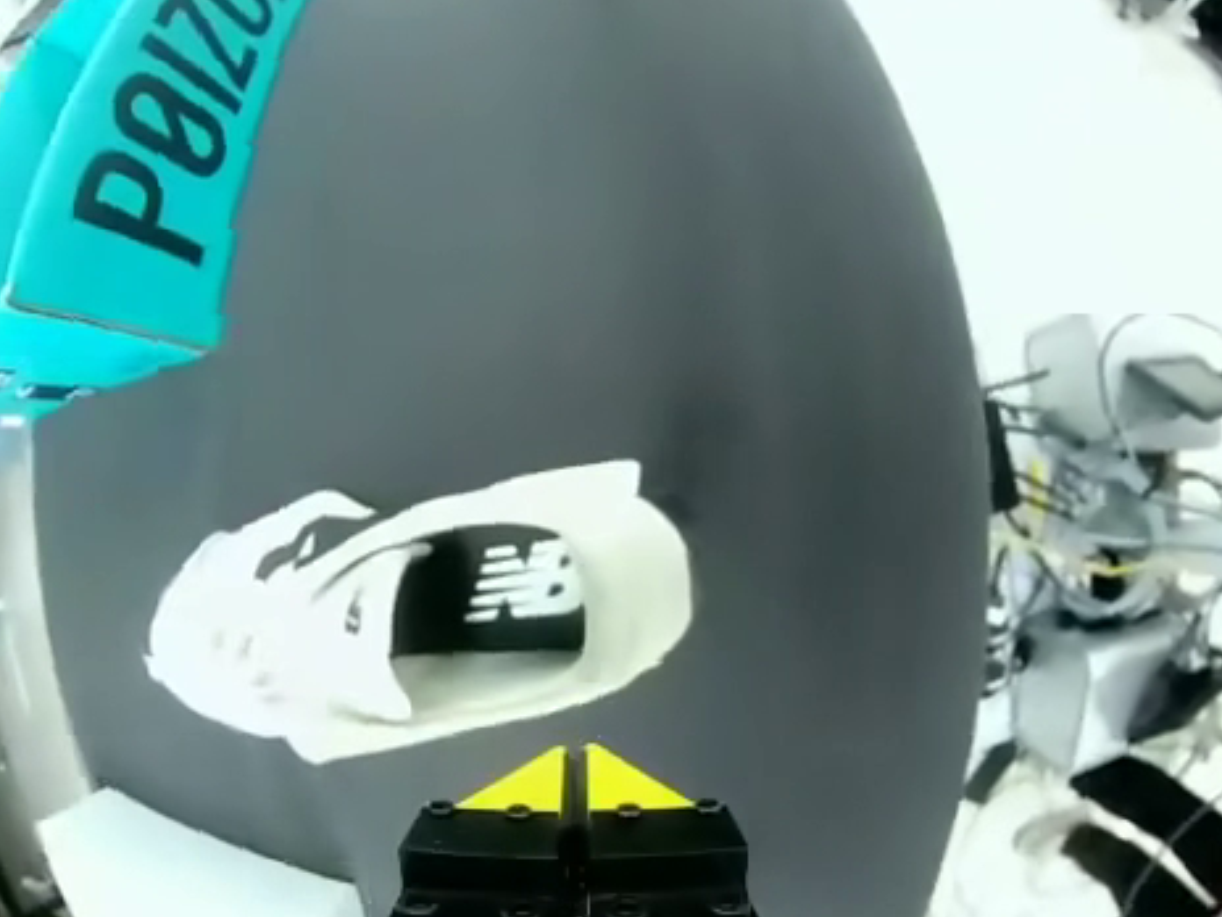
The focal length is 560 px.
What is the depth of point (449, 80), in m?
0.24
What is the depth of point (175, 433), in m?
0.28
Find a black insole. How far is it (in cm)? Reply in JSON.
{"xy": [493, 588], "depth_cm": 22.2}
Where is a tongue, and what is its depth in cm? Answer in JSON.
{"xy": [364, 689], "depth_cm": 17.1}
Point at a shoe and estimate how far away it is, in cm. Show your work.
Position in the image: (330, 628)
Edge pixels: (398, 514), (442, 736)
Apparent size = sqrt((442 - 398)**2 + (736 - 514)**2) = 226 px
Real size ~ 7.6 cm
Depth = focal length * real size / apparent size = 560 * 7.6 / 226 = 18.8 cm
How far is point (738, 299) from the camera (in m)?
0.23
